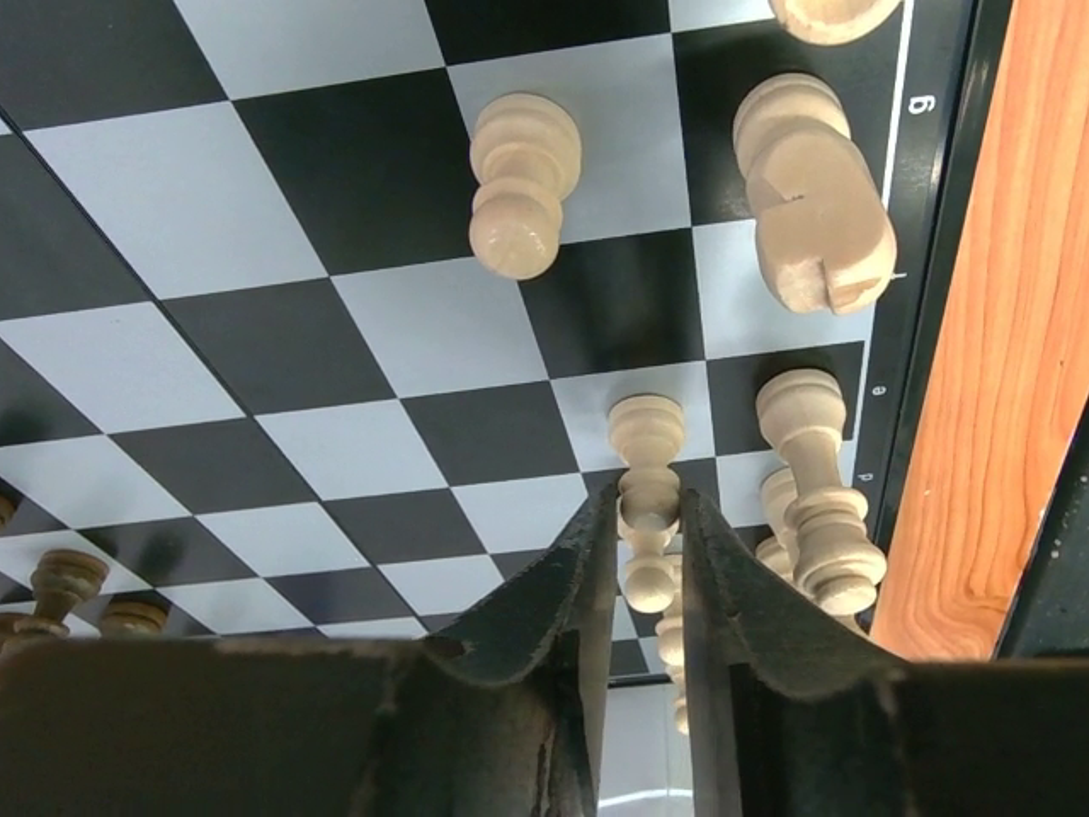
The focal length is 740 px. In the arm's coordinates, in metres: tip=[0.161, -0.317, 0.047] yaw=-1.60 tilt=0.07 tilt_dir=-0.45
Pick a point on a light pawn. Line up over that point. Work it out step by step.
Light pawn: at (644, 424)
Where the gripper would land: (649, 502)
Error right in the picture: about -0.001 m
Error up in the picture: about 0.010 m
Picture right, in the arm's axes = (cos(yaw), sin(yaw)) = (cos(-1.60), sin(-1.60)) = (-0.029, -1.000)
Picture up, in the arm's axes = (-sin(yaw), cos(yaw)) = (1.000, -0.029)
Move = error right * picture right + error up * picture up = -0.001 * (-0.029, -1.000) + 0.010 * (1.000, -0.029) = (0.010, 0.001) m
Target = tip + move = (0.161, -0.317) + (0.010, 0.001) = (0.171, -0.316) m
Distance to move = sqrt(0.010^2 + 0.001^2) = 0.010 m
Already lined up (within 0.02 m)? 0.010 < 0.02, so yes
